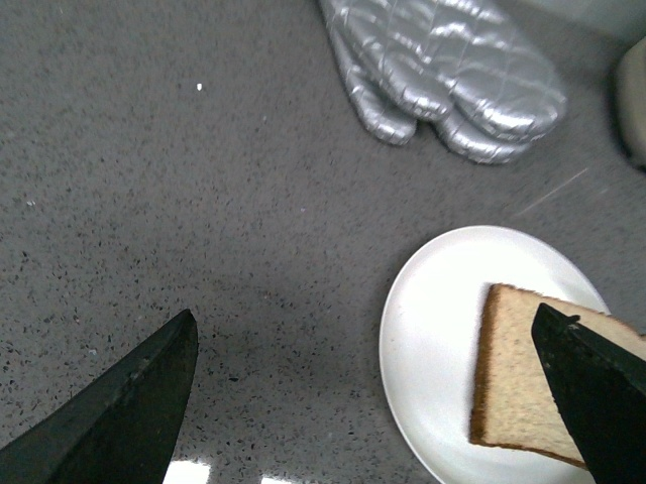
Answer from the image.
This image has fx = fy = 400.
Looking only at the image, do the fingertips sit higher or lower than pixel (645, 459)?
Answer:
Higher.
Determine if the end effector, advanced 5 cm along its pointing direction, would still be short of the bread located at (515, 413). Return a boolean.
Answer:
True
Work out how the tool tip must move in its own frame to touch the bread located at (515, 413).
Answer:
Right: 0.113 m, down: 0.153 m and forward: 0.090 m.
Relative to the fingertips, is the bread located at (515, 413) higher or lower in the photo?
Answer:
Lower.
